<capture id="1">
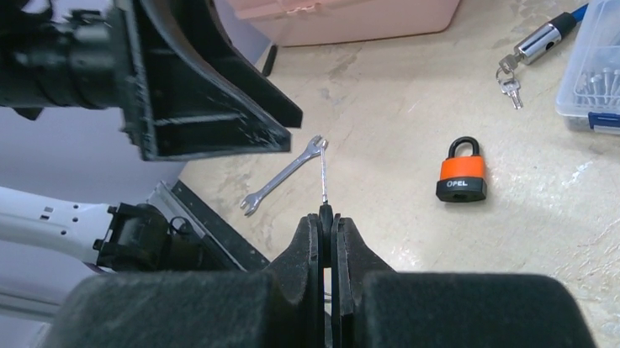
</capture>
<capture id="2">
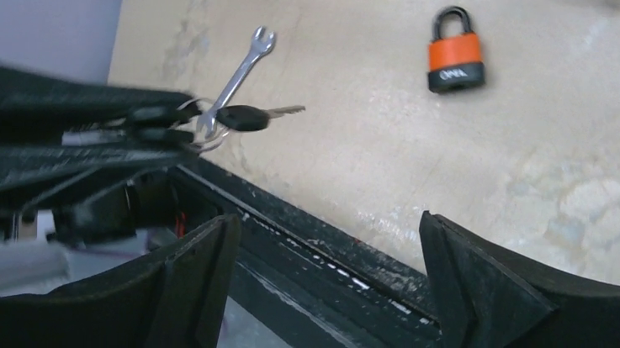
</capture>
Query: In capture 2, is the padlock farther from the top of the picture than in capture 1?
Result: no
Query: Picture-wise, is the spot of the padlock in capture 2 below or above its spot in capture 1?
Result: above
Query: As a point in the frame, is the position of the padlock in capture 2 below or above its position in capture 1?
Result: above
